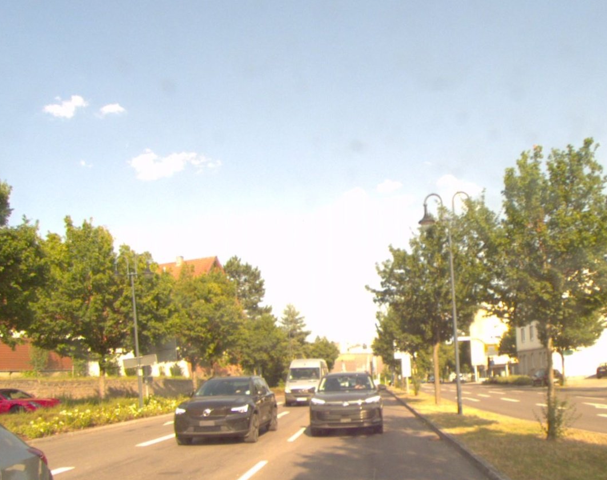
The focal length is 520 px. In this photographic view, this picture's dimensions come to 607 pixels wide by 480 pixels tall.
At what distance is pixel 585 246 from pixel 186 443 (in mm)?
9416

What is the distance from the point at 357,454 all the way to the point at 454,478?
313 centimetres

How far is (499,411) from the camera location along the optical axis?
18.1m

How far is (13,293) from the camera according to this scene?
49.2 feet

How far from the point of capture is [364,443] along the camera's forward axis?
11.4 m

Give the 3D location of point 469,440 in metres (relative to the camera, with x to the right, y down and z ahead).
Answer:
(3.56, 4.17, 10.20)

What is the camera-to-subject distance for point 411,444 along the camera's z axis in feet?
35.7

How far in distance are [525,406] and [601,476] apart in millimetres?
15728

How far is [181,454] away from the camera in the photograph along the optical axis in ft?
36.9

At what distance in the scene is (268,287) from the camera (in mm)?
65299

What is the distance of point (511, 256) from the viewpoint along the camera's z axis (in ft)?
26.9

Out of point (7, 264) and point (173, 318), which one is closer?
point (7, 264)

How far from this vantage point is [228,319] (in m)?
33.0

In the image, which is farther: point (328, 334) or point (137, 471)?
point (328, 334)

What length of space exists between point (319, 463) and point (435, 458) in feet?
7.27

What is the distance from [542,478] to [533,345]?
2054 inches

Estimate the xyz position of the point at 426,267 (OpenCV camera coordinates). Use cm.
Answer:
(457, 95, 1909)

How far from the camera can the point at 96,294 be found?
24.1 metres

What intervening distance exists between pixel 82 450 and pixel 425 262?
46.7ft

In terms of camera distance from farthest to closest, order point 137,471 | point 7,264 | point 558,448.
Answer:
point 7,264
point 137,471
point 558,448

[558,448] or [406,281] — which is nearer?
[558,448]

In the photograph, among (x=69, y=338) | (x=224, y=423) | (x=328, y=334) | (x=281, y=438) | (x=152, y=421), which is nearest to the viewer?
(x=224, y=423)

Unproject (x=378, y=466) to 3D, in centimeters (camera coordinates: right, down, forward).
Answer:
(130, 388, 840)
